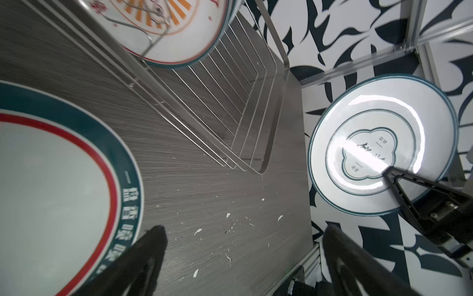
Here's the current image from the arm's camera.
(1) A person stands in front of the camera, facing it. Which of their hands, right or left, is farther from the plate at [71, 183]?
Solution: Left
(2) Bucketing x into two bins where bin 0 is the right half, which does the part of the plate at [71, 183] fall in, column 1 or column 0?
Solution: Column 1
